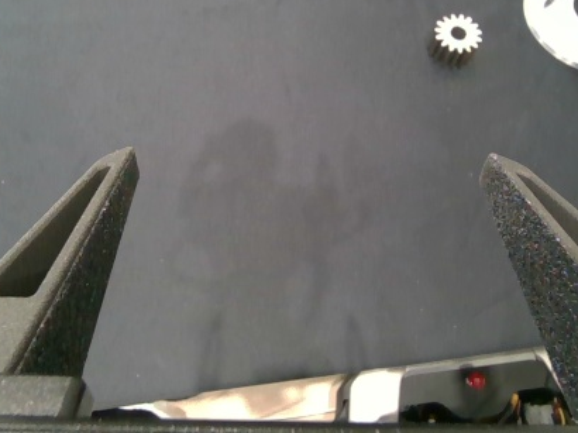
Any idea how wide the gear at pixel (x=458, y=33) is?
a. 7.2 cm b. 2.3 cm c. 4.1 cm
c.
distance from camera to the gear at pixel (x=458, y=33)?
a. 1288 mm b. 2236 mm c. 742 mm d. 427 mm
d.
